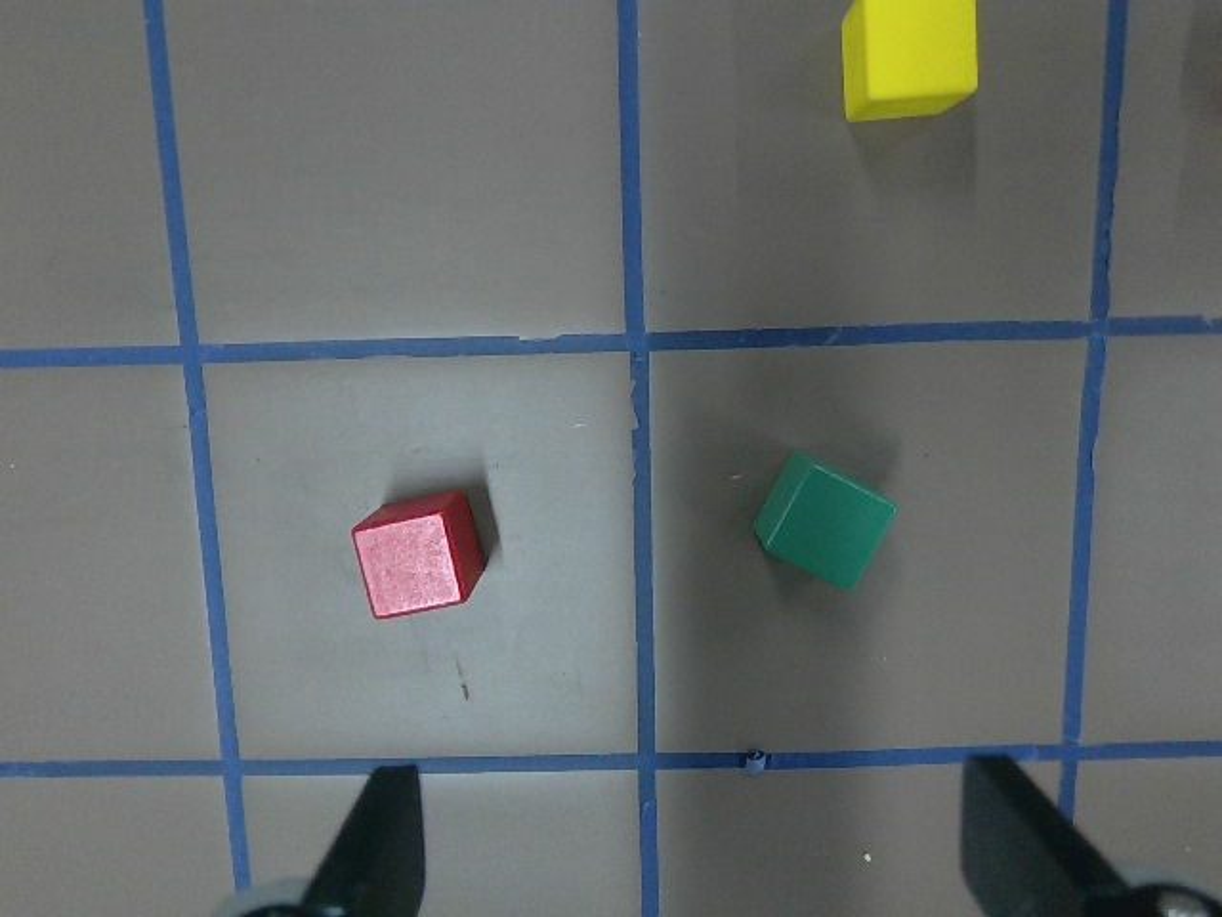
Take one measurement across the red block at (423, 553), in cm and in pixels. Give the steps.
True size ≈ 6.8 cm
Opposite edges: (362, 569), (482, 539)
Size in pixels = √((482 − 362)² + (569 − 539)²) = 124 px
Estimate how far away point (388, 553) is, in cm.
43.7
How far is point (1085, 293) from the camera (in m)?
0.458
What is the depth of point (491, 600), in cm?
49.4
